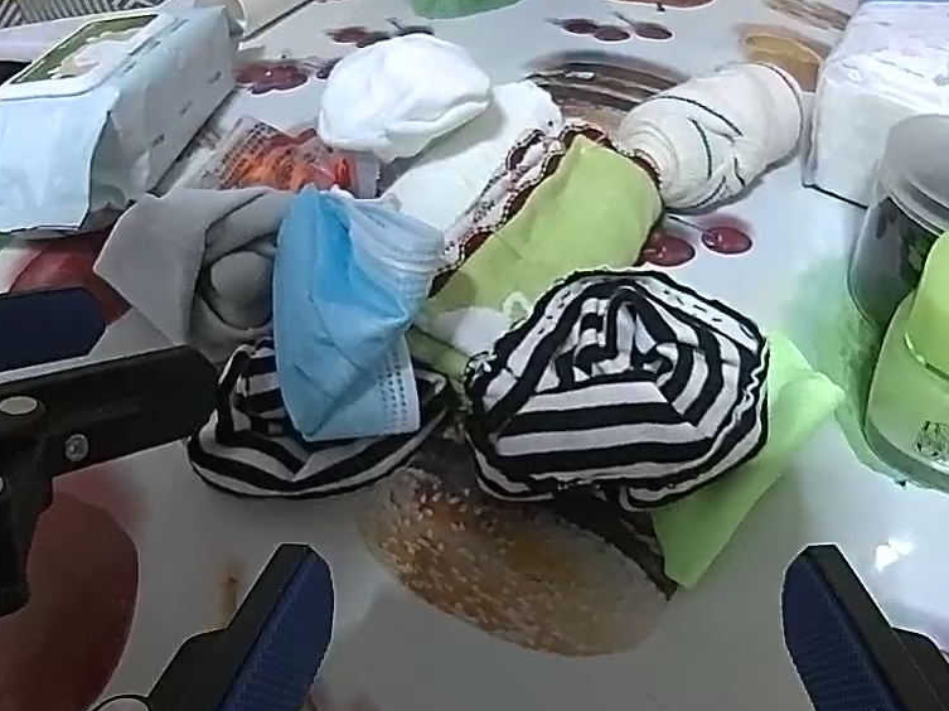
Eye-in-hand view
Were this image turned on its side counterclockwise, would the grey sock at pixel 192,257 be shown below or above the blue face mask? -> below
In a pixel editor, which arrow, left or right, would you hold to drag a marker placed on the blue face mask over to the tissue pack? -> right
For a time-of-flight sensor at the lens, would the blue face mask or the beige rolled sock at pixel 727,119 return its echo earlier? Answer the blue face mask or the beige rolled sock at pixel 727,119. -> the blue face mask
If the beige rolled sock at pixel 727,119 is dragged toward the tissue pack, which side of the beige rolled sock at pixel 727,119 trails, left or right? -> left
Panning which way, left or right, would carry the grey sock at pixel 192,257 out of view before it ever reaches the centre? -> right
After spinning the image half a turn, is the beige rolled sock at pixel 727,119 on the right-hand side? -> no
